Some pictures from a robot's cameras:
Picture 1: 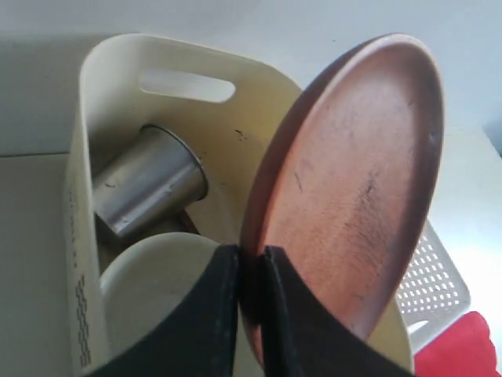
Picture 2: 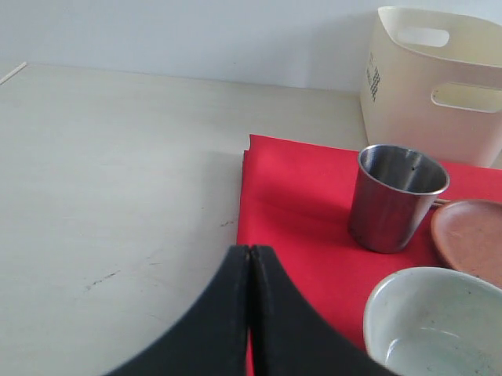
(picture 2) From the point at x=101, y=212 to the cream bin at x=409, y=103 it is 36 centimeters.
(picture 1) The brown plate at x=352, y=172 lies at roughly 16 centimeters from the camera.
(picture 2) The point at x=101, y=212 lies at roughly 38 centimeters from the camera.
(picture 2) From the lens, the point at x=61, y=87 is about 60 centimeters away.
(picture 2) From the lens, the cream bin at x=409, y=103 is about 45 centimeters away.
